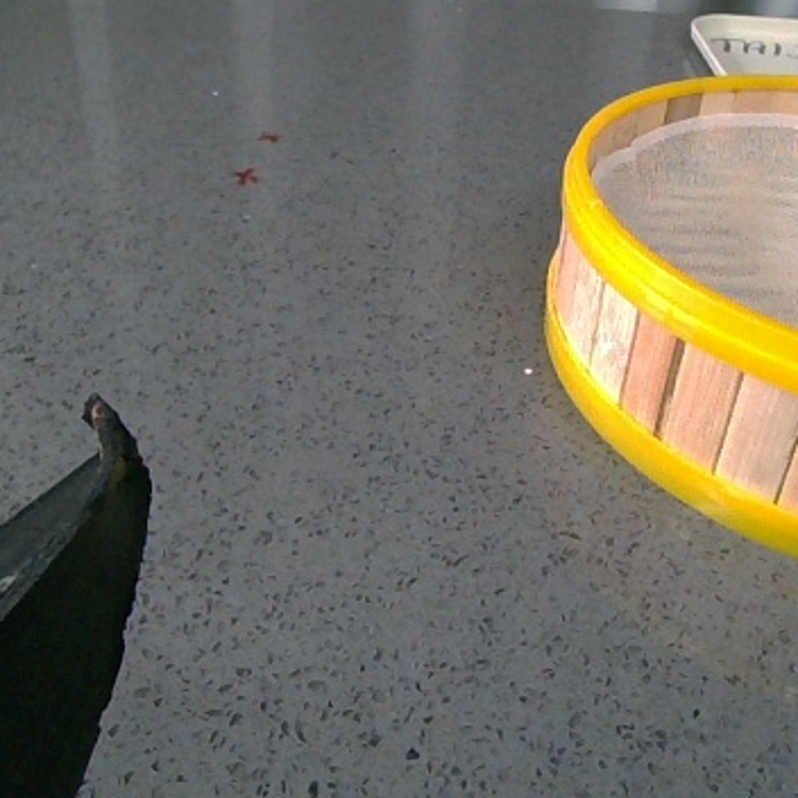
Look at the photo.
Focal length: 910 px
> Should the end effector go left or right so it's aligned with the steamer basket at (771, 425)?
The answer is right.
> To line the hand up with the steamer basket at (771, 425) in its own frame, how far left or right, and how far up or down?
It's 79 millimeters right and 82 millimeters down in the gripper's frame.
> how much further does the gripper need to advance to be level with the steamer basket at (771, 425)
109 millimeters in the pointing direction.
